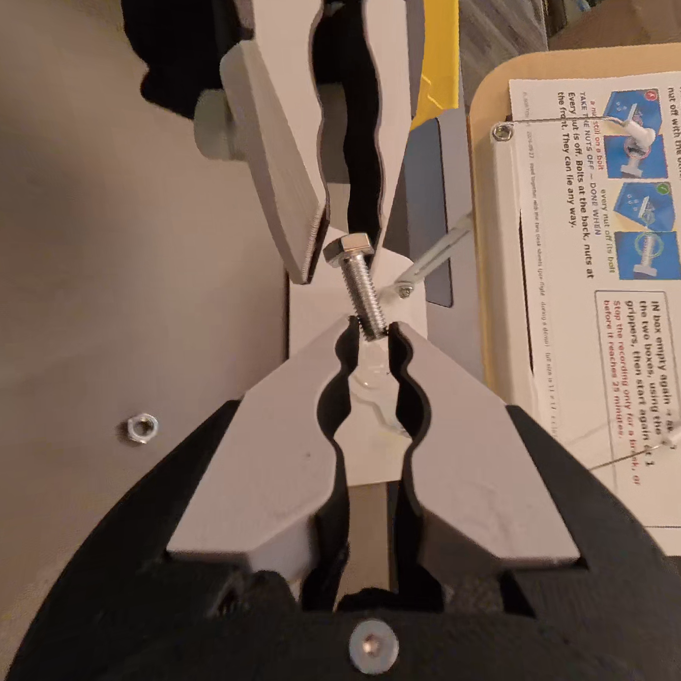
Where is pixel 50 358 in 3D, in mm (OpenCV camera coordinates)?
(-156, 11, 236)

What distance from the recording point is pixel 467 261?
0.522 m

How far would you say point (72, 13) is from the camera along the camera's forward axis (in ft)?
0.935

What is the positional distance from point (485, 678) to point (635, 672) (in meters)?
0.020

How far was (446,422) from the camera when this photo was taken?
87mm

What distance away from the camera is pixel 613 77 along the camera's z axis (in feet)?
0.841

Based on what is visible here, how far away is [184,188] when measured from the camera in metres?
0.305

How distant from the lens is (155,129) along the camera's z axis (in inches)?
11.90

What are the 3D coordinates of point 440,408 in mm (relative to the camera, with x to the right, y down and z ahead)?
(23, 16, 91)

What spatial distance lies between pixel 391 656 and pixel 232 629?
20 mm

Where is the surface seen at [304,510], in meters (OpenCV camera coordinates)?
(-0.006, 0.029, 0.069)

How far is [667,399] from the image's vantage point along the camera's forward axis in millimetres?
204

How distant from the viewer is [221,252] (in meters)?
0.312

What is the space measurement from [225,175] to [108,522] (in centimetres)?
30.4

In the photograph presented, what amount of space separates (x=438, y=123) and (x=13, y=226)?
48.0 cm

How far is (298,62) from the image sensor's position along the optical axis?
0.407ft

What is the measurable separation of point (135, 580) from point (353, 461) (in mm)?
292
